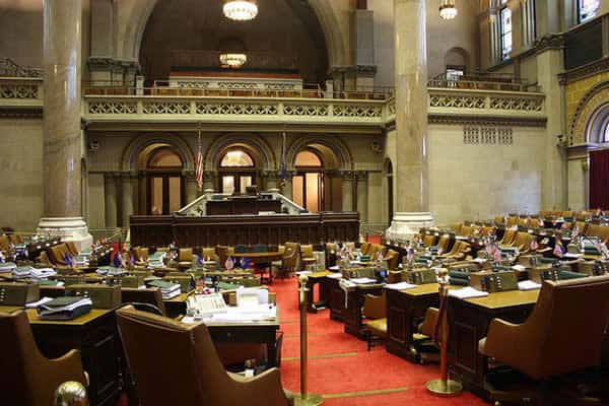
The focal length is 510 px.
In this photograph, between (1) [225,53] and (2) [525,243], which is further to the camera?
(1) [225,53]

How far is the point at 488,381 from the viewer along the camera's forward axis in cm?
447

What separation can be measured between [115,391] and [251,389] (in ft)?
6.69

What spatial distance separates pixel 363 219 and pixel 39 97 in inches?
485

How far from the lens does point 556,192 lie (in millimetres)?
18938

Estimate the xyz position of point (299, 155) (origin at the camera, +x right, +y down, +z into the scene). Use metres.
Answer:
(-0.21, -2.19, 23.50)

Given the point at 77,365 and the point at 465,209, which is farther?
the point at 465,209

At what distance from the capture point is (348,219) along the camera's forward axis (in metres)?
14.8

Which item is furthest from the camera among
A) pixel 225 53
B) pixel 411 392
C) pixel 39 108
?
pixel 225 53

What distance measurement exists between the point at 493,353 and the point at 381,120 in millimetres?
15714

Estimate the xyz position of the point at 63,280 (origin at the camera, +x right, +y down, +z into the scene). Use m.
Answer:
(-2.55, 0.82, 5.36)

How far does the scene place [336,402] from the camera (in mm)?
4441

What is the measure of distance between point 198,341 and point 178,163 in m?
21.0

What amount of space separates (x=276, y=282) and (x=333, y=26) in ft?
52.2

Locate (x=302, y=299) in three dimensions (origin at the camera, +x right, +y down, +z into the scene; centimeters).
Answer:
(-1, 81, 426)

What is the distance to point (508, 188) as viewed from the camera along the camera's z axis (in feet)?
61.4

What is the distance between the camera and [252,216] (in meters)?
14.1

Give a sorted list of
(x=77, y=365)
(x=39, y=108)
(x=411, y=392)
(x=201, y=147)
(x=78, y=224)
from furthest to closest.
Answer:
(x=201, y=147)
(x=39, y=108)
(x=78, y=224)
(x=411, y=392)
(x=77, y=365)

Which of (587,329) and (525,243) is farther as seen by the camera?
(525,243)

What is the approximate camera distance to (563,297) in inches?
139

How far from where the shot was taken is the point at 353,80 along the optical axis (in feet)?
77.0

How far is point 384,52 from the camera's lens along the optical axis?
23.8m

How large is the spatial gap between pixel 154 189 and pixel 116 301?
18913 millimetres
